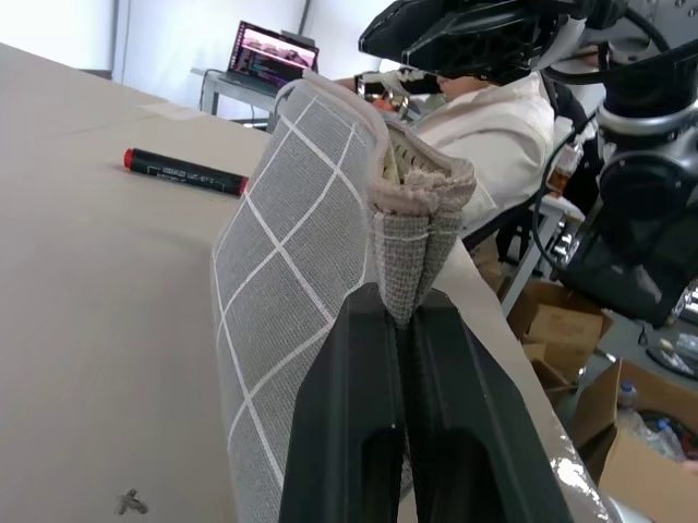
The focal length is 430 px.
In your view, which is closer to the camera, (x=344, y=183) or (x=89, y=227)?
(x=344, y=183)

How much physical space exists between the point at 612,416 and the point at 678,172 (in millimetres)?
884

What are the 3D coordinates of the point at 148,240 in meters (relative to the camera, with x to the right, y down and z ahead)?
(-0.124, -0.014, 0.265)

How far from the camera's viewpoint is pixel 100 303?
201 millimetres

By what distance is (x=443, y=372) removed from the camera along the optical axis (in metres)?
0.07

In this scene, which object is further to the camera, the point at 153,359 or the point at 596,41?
the point at 596,41

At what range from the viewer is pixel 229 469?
0.470 ft

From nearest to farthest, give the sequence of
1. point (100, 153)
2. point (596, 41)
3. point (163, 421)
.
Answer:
point (163, 421) < point (596, 41) < point (100, 153)

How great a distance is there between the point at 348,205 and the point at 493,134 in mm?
782

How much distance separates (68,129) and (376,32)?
1.116ft

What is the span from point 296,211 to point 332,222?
0.03 metres

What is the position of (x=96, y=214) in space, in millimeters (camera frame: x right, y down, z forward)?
(-163, -31, 274)

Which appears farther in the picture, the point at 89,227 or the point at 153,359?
the point at 89,227

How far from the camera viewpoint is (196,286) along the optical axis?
236 mm

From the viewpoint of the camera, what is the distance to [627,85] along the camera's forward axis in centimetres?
27.5

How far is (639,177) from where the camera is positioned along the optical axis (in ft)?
1.02

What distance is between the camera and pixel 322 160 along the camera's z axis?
172mm

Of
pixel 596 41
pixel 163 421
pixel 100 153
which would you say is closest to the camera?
pixel 163 421

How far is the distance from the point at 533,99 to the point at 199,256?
2.652 feet

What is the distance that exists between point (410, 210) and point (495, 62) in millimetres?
188

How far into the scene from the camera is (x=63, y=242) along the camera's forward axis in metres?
0.23

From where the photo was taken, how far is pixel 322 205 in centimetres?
15.9

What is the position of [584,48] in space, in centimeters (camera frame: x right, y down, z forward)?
(13.5, -12.3, 24.4)
